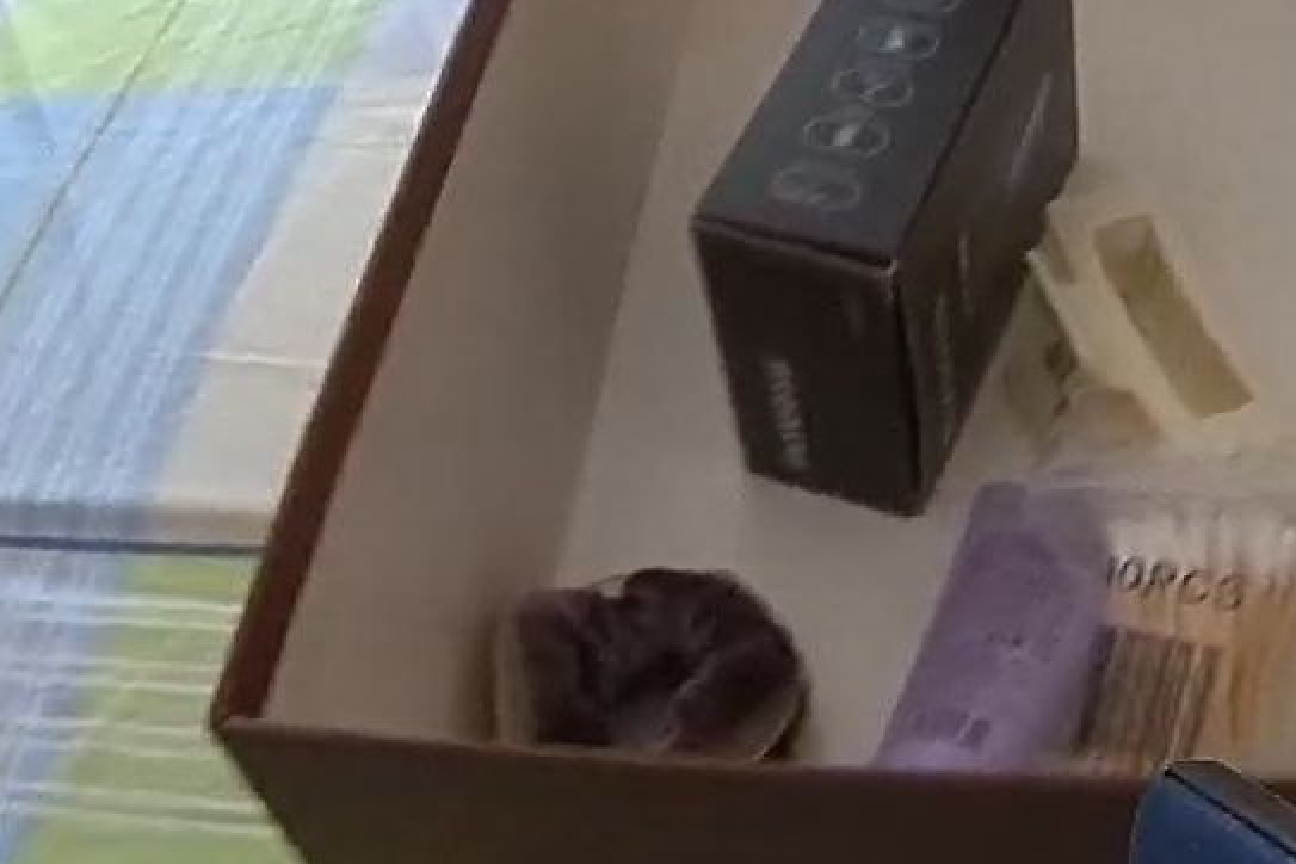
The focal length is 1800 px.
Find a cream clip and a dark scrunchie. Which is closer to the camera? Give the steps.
Cream clip: pixel (1142, 309), depth ≈ 37.2 cm
Dark scrunchie: pixel (652, 667), depth ≈ 33.4 cm
Comparison: 33.4 < 37.2
Closer: dark scrunchie
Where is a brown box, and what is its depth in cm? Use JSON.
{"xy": [795, 858], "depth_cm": 23.3}
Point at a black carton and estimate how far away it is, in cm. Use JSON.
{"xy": [891, 225], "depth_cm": 33.2}
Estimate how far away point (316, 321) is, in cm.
46.5
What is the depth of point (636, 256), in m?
0.452
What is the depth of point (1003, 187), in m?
0.381
